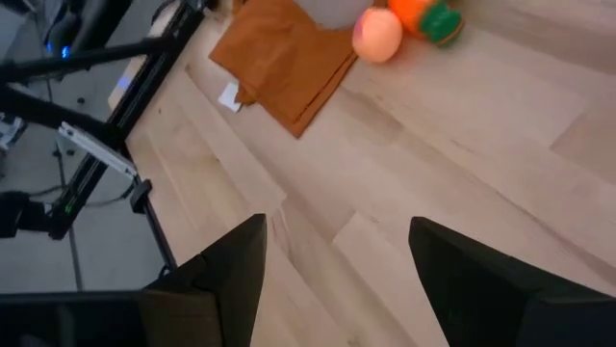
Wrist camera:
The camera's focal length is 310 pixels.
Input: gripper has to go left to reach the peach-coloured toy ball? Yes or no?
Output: No
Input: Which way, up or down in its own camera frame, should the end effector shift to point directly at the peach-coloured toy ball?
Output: Up
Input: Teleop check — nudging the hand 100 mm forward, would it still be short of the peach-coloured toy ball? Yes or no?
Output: Yes
